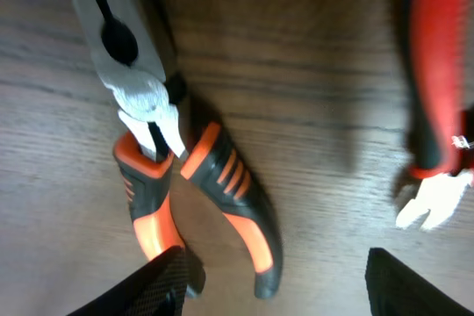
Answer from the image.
(1) Based on the wrist camera, what up or down move of the end effector aligns it with the pliers near column 175, row 132? Report lengths in m. Round it.
Solution: 0.04 m up.
(2) how far left-right is the pliers near column 175, row 132 relative to the hand
Report lengths in m. Round it.
Solution: 0.03 m to the left.
